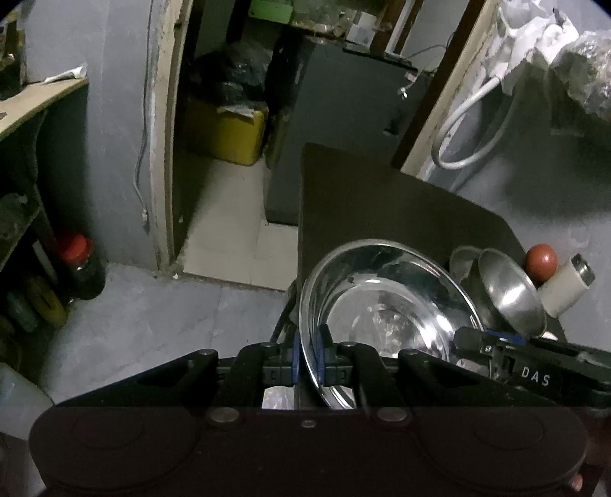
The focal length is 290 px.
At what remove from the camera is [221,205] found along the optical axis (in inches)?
53.72

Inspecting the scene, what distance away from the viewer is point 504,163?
1.823ft

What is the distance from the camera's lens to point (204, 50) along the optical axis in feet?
4.190

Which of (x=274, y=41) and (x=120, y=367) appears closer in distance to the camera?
(x=120, y=367)

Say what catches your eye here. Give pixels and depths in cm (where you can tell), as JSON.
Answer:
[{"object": "red round fruit", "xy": [540, 262], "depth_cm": 38.0}, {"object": "white cylinder", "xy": [565, 290]}, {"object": "duller steel bowl", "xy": [511, 294], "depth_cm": 29.0}, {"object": "yellow bin", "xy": [225, 134], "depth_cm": 144.3}, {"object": "large shiny steel bowl", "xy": [382, 306], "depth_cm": 20.2}]

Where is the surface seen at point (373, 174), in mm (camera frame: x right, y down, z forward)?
(98, -137, 427)

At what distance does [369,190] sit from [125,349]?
0.900 metres

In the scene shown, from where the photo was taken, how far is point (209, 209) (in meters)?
1.318

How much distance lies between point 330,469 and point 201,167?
1.701 m

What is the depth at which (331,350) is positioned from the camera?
111 millimetres

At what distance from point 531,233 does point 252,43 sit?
5.697ft

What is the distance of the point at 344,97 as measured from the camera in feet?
2.950

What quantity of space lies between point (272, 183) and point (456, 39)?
3.083ft

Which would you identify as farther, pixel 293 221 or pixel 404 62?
pixel 293 221

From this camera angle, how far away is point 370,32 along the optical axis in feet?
4.299

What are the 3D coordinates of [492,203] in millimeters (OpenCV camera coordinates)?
(447, -146, 591)

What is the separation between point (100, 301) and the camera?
0.851 metres
